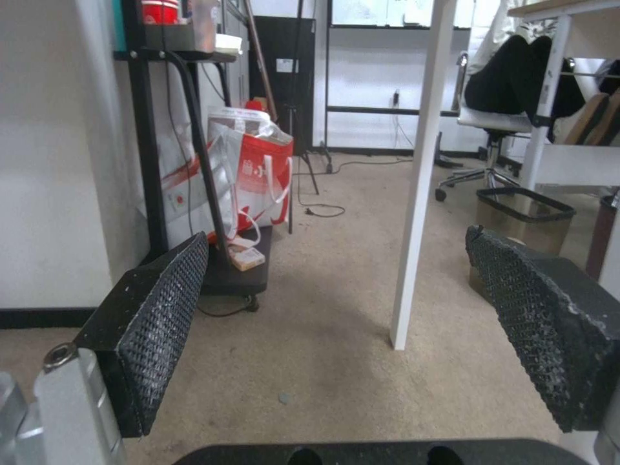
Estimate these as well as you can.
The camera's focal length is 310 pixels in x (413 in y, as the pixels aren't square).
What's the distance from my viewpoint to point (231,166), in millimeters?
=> I'd say 1151 millimeters.
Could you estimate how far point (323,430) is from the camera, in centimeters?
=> Roughly 69.7 centimeters from the viewpoint.
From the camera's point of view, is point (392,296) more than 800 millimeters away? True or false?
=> true
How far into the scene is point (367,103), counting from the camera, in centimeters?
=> Point (367,103) sits about 286.0 centimeters away.
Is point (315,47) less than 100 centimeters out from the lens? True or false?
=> false
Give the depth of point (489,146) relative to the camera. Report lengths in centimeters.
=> Somewhere near 193.8 centimeters.
